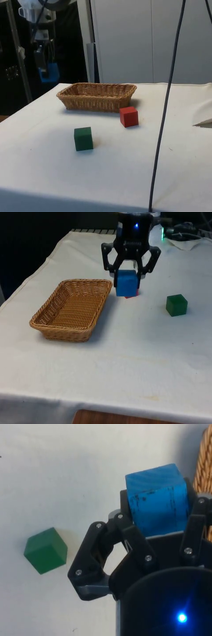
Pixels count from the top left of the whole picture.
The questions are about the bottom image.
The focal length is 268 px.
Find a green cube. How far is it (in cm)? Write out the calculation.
Location: (46, 550)
Edges: (28, 559), (64, 542)
Apparent size = √((64 - 28)² + (559 - 542)²) = 40 px
Real size ≈ 6.9 cm
Depth = focal length · real size / apparent size = 268 · 6.9 / 40 = 46.2 cm
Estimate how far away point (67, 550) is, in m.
0.496
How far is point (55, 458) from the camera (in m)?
0.404
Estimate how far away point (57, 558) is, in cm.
44.3
